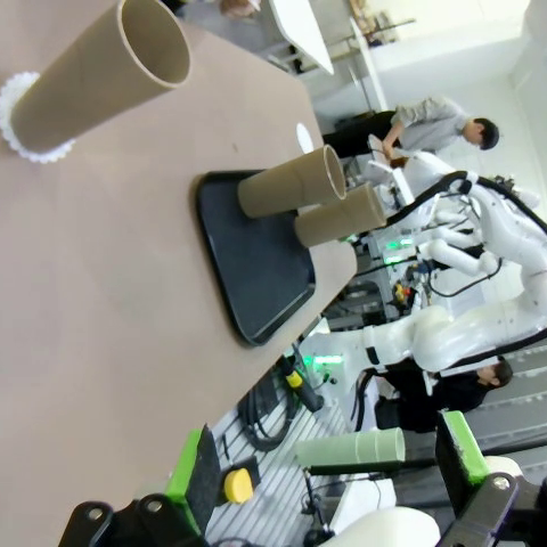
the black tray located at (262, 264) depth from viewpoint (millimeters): 685
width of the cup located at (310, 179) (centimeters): 7
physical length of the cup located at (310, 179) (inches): 7
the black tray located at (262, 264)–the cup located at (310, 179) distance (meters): 0.17
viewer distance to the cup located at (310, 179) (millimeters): 594
